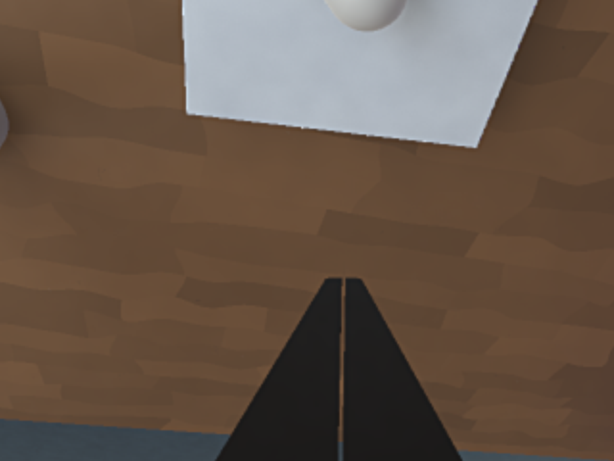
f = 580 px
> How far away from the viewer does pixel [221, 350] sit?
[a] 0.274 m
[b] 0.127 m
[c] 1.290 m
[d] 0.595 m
[d] 0.595 m
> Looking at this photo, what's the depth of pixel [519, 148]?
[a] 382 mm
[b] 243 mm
[a] 382 mm
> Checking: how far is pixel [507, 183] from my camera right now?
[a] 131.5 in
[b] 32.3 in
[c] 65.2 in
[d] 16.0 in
[d] 16.0 in
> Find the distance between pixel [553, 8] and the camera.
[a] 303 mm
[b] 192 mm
[a] 303 mm
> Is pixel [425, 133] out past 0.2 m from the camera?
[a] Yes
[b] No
[a] Yes
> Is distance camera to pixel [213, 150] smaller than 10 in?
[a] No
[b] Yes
[a] No
